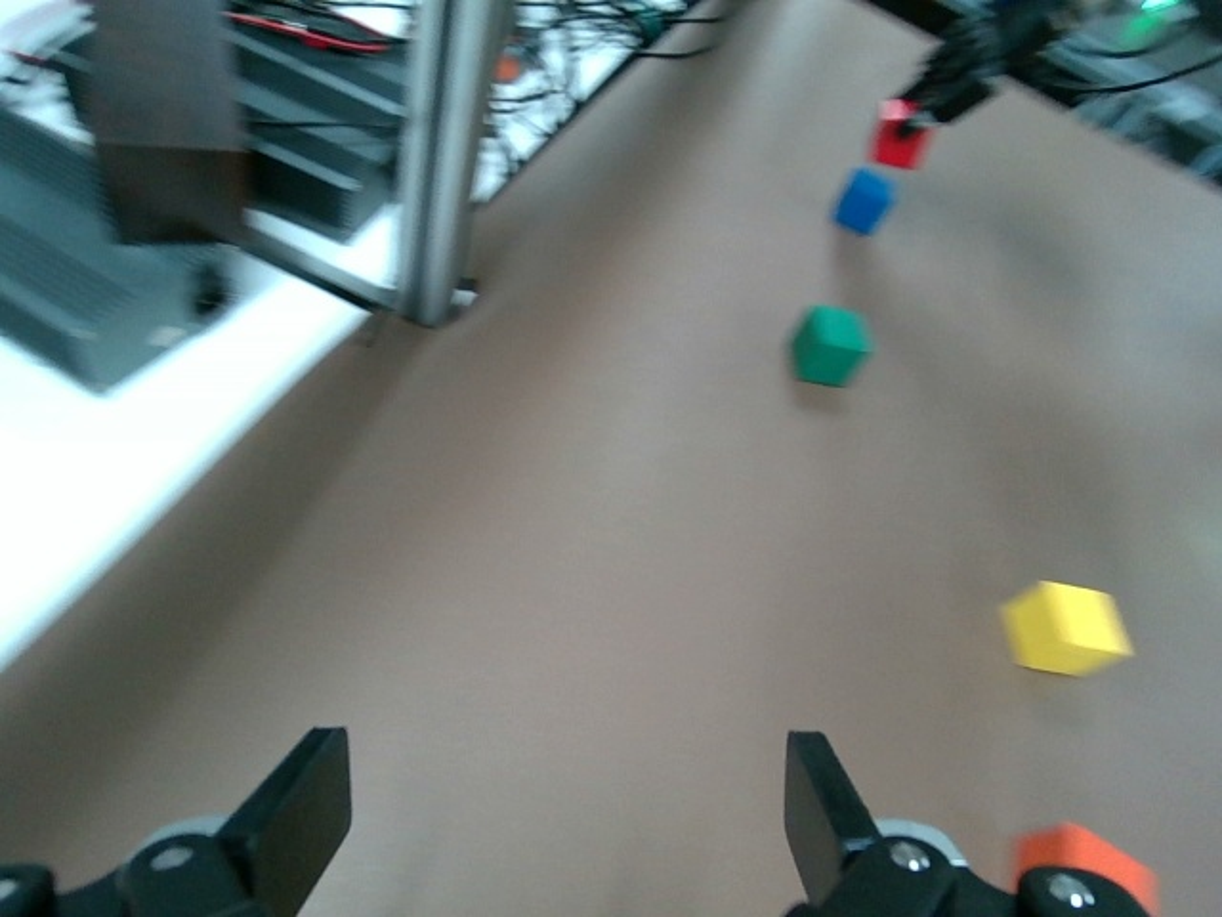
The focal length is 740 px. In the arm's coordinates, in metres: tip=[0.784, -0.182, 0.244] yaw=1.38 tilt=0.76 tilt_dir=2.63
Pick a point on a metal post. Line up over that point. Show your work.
Metal post: pixel (449, 151)
Where the gripper would land: (457, 885)
Offset right in the picture ≈ -0.061 m
Offset up in the picture ≈ 0.368 m
Picture right, in the arm's axes = (cos(yaw), sin(yaw)) = (cos(1.38), sin(1.38)) = (0.190, 0.982)
Picture up, in the arm's axes = (-sin(yaw), cos(yaw)) = (-0.982, 0.190)
Move = offset right × picture right + offset up × picture up = -0.061 × (0.190, 0.982) + 0.368 × (-0.982, 0.190) = (-0.373, 0.010) m
New position = tip + move = (0.784, -0.182) + (-0.373, 0.010) = (0.411, -0.172) m
Distance to move = √((-0.373)² + 0.010²) = 0.373 m
Already lined up (within 0.02 m)? 0.373 ≥ 0.02, so no
